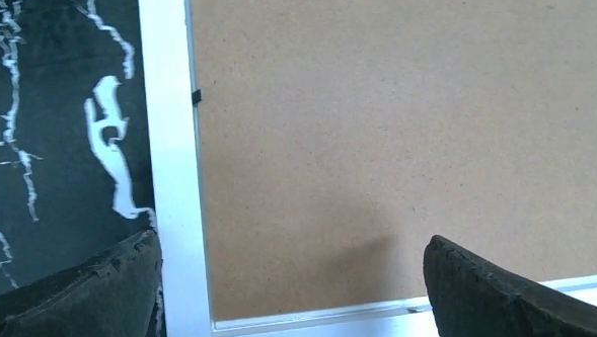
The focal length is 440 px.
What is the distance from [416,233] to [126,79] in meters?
0.125

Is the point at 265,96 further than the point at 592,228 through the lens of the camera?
No

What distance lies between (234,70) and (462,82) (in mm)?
89

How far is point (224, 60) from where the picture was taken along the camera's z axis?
0.161 m

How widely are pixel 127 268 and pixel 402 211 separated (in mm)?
104

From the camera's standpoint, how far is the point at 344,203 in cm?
17.0

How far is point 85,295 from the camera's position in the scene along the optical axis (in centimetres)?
9.4

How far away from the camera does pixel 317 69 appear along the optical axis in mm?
166

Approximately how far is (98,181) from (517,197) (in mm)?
165

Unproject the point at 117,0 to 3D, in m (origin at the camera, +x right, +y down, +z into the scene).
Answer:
(-0.066, -0.061, 0.160)

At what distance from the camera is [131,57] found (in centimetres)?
16.1

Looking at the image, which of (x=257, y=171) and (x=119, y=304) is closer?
(x=119, y=304)

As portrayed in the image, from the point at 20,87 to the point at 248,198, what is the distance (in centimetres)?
8.9

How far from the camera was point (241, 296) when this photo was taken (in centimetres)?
16.3

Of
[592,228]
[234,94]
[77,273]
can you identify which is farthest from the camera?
[592,228]

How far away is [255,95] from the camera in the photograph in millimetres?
165

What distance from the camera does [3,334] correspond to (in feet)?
0.222

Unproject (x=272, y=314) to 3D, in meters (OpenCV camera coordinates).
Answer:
(-0.010, 0.056, 0.164)

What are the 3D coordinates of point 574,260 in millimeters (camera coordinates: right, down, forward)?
(119, 40, 185)

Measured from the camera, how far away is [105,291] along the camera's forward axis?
0.341 feet

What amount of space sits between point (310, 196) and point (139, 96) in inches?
2.90

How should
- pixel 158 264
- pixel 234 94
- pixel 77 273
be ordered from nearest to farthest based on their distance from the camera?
pixel 77 273 < pixel 158 264 < pixel 234 94
